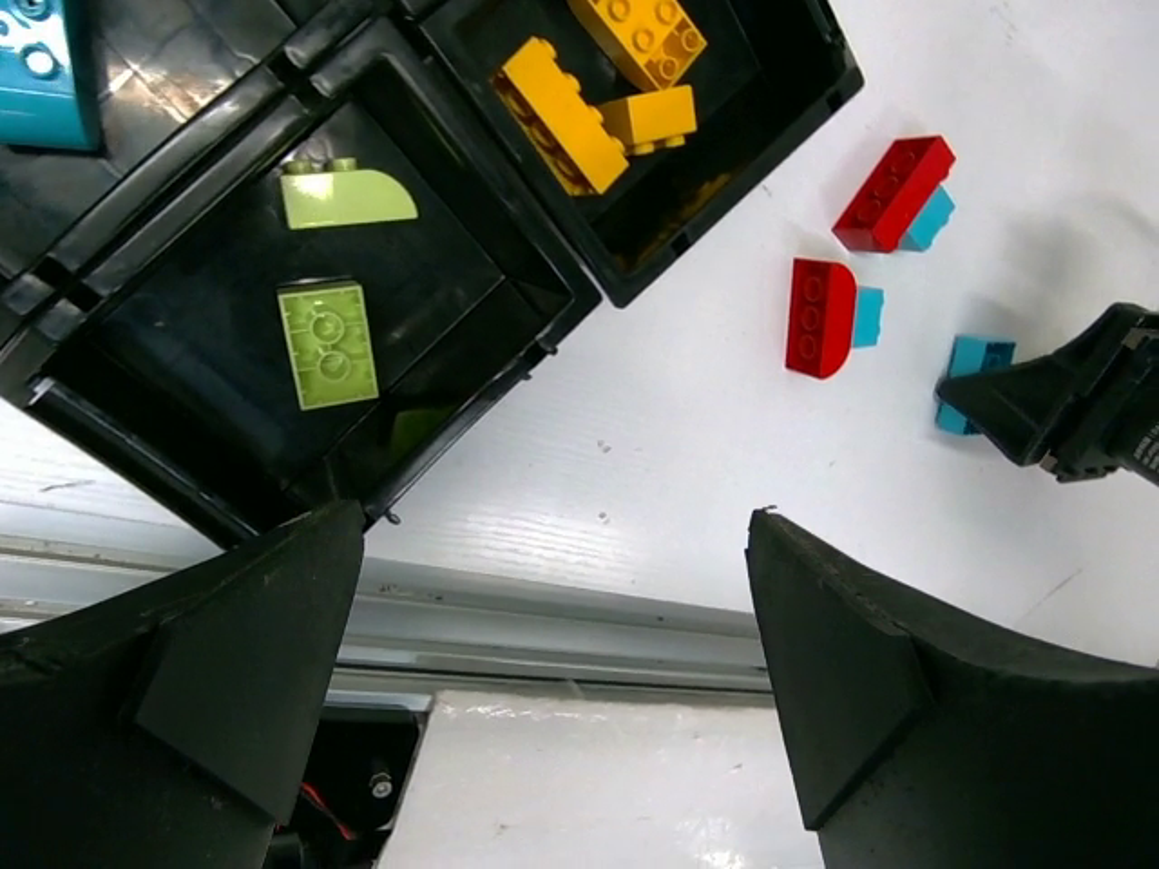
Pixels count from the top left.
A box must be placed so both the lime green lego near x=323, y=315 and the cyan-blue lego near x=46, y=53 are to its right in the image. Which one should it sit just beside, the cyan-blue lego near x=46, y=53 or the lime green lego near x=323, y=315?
the cyan-blue lego

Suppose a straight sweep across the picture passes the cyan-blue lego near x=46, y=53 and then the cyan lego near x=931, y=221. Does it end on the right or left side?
right

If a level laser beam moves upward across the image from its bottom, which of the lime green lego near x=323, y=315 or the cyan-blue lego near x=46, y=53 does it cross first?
the lime green lego

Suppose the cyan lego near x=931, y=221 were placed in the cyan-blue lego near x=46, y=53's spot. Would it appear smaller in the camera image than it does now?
no

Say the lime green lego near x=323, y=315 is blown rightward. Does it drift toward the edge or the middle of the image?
the middle

